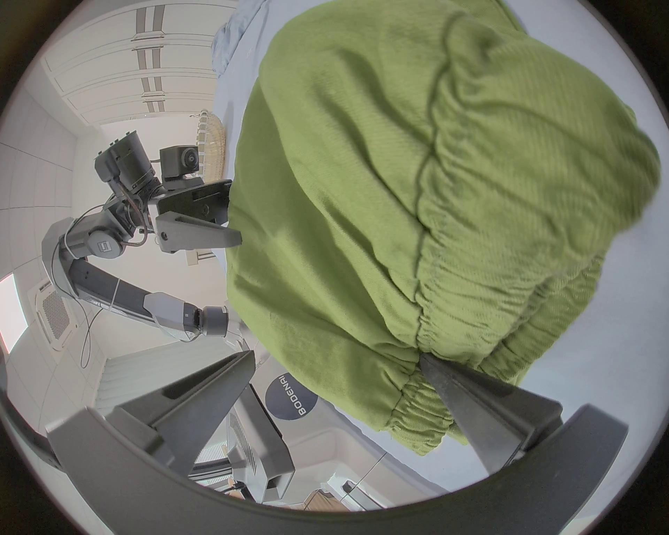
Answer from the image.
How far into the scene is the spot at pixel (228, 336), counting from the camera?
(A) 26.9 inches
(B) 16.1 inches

B

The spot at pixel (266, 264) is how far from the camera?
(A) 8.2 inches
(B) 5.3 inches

B

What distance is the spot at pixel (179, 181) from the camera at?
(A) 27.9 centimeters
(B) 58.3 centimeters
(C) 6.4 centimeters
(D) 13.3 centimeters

D

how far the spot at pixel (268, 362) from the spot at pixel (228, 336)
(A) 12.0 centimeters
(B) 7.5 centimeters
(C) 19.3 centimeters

C

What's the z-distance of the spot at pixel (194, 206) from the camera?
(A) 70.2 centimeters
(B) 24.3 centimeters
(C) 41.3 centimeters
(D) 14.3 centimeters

D

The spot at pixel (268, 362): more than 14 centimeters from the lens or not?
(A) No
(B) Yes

B

